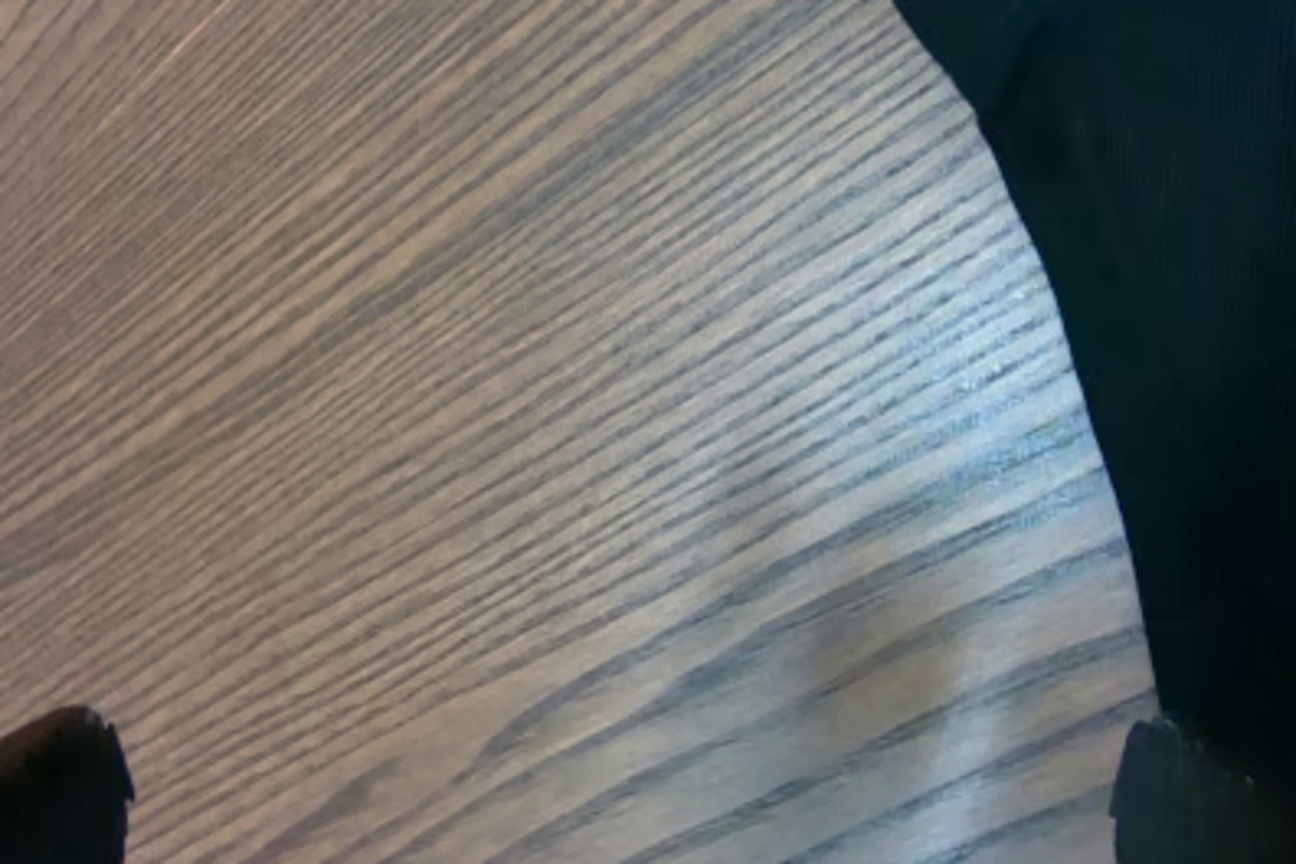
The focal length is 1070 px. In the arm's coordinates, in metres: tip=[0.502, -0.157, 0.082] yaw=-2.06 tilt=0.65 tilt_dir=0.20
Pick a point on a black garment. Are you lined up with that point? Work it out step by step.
Black garment: pixel (1287, 8)
Spot straight below the gripper: (854, 618)
Error right in the picture ≈ 0.063 m
Error up in the picture ≈ 0.089 m
Picture right, in the arm's axes = (cos(yaw), sin(yaw)) = (cos(-2.06), sin(-2.06)) = (-0.470, -0.883)
Picture up, in the arm's axes = (-sin(yaw), cos(yaw)) = (0.883, -0.470)
Move = error right · picture right + error up · picture up = 0.063 · (-0.470, -0.883) + 0.089 · (0.883, -0.470) = (0.049, -0.097) m
New position = tip + move = (0.502, -0.157) + (0.049, -0.097) = (0.551, -0.254) m
Distance to move = √(0.049² + (-0.097)²) = 0.109 m
Lined up (within 0.02 m)? 0.109 ≥ 0.02, so no
